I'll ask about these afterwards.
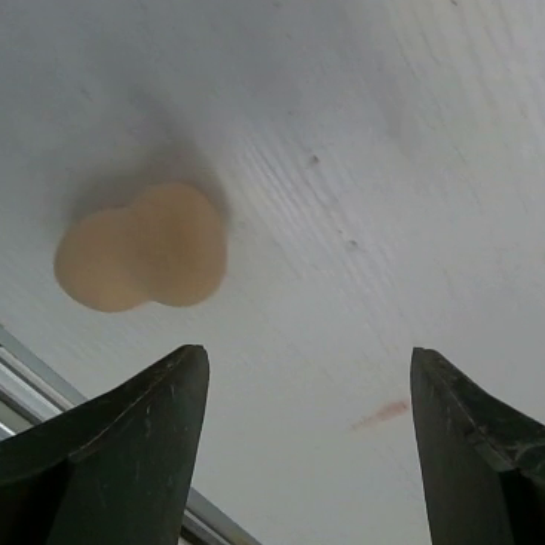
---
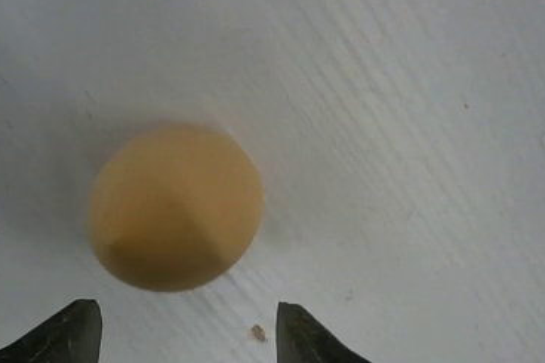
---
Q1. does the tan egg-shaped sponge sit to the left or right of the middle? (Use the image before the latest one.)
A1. left

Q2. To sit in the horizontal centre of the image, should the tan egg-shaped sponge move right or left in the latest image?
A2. right

